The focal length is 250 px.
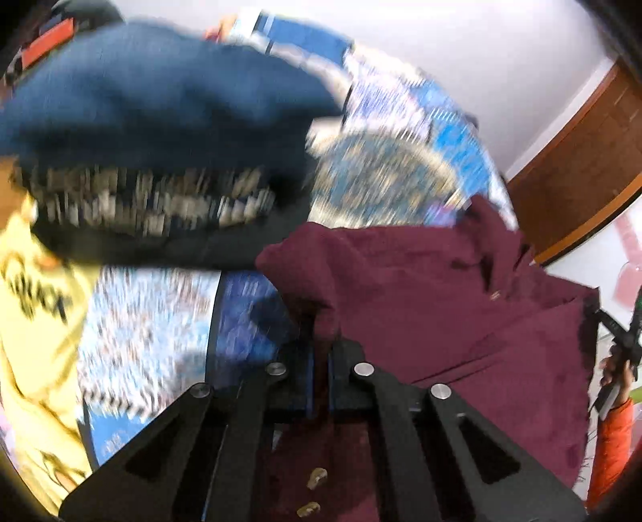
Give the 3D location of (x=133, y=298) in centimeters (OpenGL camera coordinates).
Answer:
(-16.2, -3.1, -16.6)

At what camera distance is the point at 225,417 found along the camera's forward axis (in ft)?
0.200

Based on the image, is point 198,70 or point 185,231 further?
point 185,231

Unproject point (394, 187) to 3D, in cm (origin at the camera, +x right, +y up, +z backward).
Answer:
(8.4, 8.5, -26.5)

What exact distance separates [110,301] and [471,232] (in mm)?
361

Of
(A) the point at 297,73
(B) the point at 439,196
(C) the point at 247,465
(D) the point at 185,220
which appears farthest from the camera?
(B) the point at 439,196

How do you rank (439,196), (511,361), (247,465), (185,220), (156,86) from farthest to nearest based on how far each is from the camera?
1. (439,196)
2. (511,361)
3. (185,220)
4. (156,86)
5. (247,465)

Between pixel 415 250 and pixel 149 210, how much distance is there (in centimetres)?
21.1

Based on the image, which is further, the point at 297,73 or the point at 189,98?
the point at 297,73

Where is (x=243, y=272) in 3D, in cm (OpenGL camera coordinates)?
(-6.8, -0.9, -20.9)

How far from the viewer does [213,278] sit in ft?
0.663

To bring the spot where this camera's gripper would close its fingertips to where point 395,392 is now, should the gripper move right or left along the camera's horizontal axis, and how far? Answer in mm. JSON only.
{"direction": "right", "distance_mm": 23}

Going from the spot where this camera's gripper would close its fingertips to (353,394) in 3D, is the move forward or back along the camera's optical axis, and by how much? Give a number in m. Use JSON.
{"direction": "back", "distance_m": 0.061}

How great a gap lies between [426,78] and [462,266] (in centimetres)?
56.2

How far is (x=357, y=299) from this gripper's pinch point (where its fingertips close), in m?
0.049

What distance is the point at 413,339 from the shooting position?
0.540 ft

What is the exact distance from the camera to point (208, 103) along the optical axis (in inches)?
3.69

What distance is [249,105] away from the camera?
106mm

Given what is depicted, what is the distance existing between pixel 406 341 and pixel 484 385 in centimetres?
9.3

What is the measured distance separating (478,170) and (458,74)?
107.3 cm

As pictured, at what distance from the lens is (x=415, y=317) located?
17.3 centimetres

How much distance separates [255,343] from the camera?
7.34 inches

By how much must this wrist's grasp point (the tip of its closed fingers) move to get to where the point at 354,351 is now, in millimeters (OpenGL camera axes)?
(13, 1, 42)

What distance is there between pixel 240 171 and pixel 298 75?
0.073 metres

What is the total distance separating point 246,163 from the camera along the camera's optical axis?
0.146 meters

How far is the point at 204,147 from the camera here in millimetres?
117

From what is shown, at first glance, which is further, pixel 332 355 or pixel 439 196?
pixel 439 196
